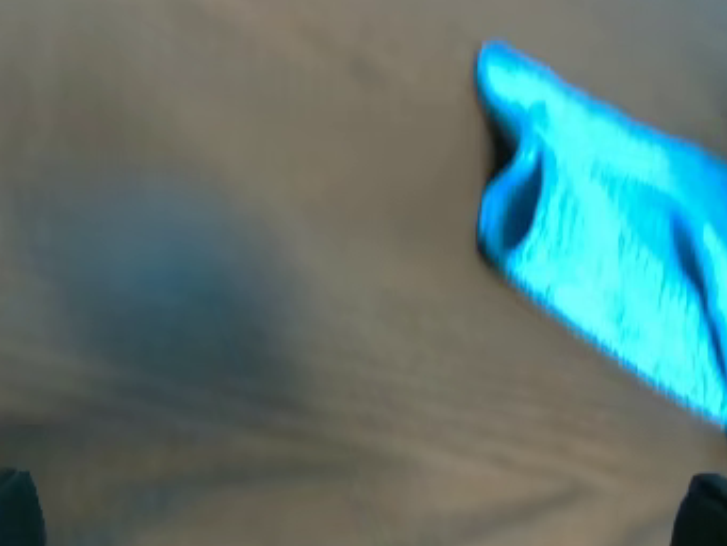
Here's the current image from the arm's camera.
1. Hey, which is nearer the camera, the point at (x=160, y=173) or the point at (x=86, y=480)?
the point at (x=86, y=480)
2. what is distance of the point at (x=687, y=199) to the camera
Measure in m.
~0.38 m
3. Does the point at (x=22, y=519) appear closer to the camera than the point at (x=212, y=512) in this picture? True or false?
true
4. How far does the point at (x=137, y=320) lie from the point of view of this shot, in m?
~0.23 m
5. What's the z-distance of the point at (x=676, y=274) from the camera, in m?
~0.36 m
